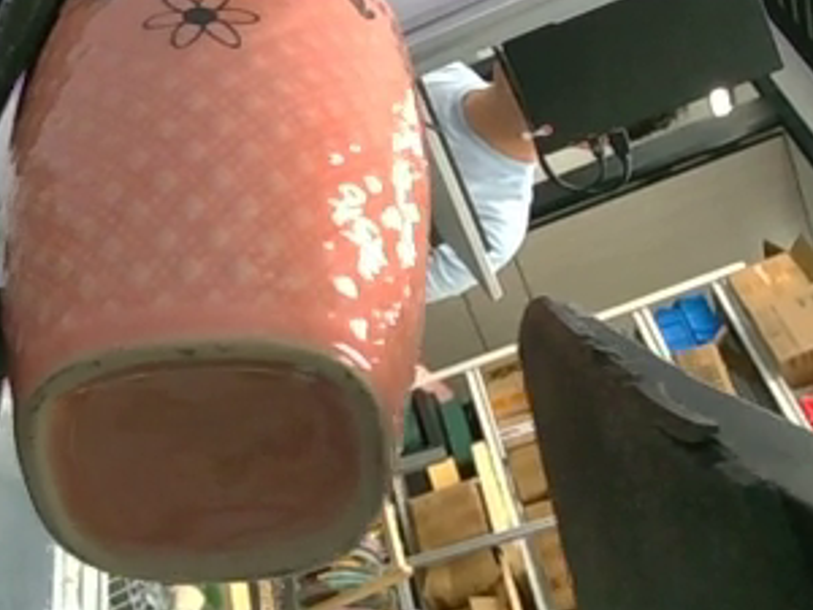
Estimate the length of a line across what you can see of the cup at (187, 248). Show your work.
Real size ≈ 5.4 cm
Edges: (5, 243), (425, 256)
Size in pixels = √((425 − 5)² + (256 − 243)²) = 420 px
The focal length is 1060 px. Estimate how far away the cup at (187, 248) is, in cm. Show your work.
Distance from the camera = focal length × real size / size in pixels = 1060 × 5.4 / 420 = 13.6 cm
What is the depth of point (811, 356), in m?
3.690
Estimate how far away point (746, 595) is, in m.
0.080
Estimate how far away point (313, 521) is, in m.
0.130
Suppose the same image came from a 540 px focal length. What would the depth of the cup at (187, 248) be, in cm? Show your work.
Distance from the camera = focal length × real size / size in pixels = 540 × 5.4 / 420 = 6.9 cm
